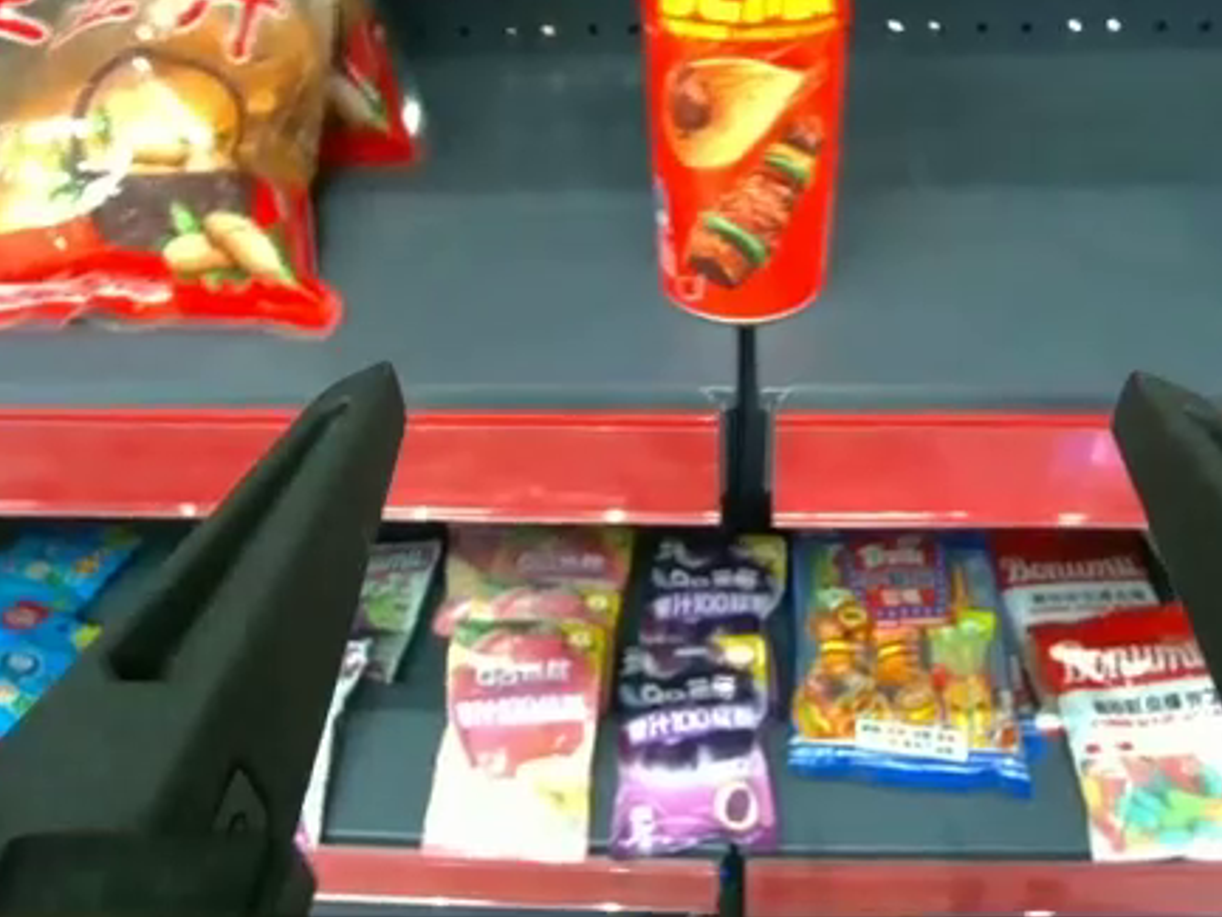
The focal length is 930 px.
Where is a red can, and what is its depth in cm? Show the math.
Pixel: (740, 102)
Edges: (650, 121), (842, 121)
Apparent span = 842 − 650 = 192 px
Actual span ≈ 6.3 cm
Depth = focal length × actual span / apparent span = 930 × 6.3 / 192 = 30.5 cm
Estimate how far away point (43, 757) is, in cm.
6.8
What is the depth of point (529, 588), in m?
0.725
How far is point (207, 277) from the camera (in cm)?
35.2
